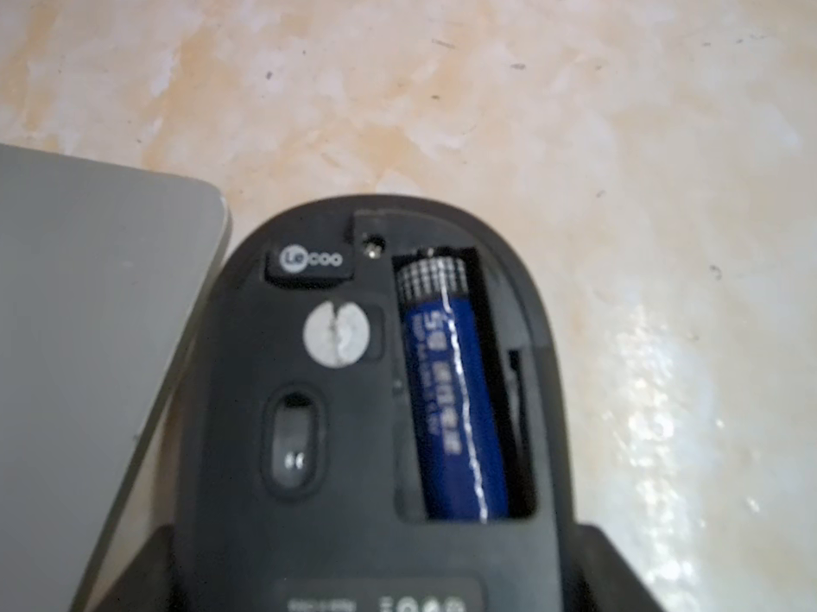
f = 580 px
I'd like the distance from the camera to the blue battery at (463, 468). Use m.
It's roughly 0.081 metres from the lens.

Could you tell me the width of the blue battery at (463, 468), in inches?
Close to 0.4 inches.

